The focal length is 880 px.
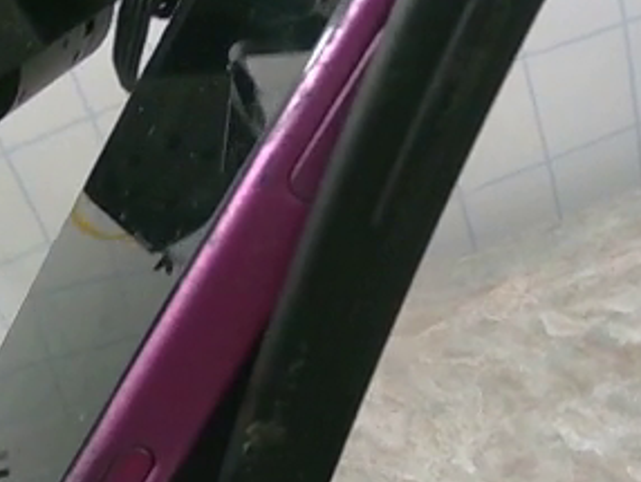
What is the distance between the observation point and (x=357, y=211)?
73 millimetres

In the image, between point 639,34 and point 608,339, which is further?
point 639,34

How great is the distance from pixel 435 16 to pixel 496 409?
509 millimetres

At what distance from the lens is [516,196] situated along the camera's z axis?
0.80 meters

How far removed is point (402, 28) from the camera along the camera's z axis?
0.229 feet

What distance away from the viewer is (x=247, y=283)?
79 mm

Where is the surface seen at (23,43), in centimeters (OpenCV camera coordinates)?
(-8.1, -5.4, 23.7)

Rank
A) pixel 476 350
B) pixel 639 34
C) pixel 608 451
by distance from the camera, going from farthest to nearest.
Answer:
pixel 639 34 → pixel 476 350 → pixel 608 451

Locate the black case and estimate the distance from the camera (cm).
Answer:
(449, 75), 7.0 cm

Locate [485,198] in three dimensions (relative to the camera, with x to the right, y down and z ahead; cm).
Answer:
(14.7, -3.7, 79.9)

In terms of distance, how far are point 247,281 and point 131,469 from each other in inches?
0.87

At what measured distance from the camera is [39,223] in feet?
2.40

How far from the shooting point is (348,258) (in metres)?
0.07

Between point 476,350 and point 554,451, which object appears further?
point 476,350

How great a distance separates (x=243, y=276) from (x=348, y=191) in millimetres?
13

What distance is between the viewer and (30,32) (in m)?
0.24

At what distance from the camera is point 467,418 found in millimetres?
554
